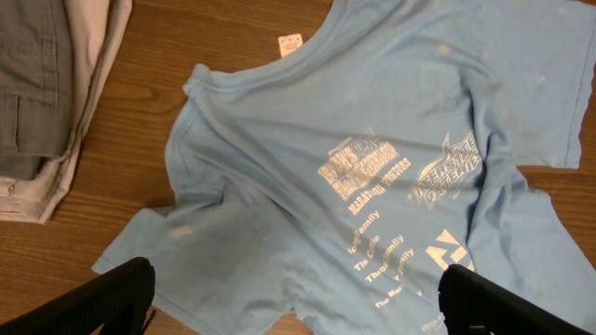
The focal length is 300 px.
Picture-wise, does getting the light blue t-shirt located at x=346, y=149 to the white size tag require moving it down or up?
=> up
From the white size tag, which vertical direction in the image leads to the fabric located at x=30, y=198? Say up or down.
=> down
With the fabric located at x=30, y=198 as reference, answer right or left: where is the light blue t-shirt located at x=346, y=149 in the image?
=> right
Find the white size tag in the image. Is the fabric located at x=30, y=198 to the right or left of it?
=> left
